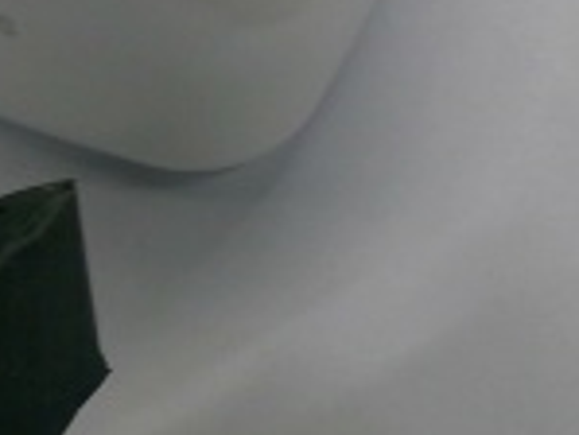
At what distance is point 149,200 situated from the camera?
152 millimetres

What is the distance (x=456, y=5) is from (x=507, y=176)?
0.049 m

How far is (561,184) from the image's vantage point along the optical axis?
0.164 m

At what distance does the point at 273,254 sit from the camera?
0.148 metres

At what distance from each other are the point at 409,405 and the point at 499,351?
20 mm

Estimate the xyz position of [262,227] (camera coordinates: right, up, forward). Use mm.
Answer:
(-4, -2, 151)

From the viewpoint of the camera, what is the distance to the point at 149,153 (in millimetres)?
148

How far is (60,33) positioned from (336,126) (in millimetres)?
58

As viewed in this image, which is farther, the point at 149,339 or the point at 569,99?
the point at 569,99

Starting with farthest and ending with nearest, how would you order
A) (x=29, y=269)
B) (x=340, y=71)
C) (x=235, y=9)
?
1. (x=340, y=71)
2. (x=235, y=9)
3. (x=29, y=269)

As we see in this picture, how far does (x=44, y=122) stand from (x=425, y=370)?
7.8 cm

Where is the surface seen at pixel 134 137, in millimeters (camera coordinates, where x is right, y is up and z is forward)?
(-26, 13, 145)

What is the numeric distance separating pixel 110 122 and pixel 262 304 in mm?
39

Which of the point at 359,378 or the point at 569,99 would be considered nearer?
the point at 359,378

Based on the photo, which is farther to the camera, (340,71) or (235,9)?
(340,71)

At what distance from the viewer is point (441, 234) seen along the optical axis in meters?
0.154

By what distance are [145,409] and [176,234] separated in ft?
0.107

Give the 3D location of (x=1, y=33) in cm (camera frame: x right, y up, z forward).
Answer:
(-4.4, 2.8, 13.4)

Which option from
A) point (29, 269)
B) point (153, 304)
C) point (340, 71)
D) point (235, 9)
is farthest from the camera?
point (340, 71)

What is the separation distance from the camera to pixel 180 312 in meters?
0.139

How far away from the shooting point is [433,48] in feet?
0.598

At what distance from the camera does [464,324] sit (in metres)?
0.143

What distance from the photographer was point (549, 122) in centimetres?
17.3
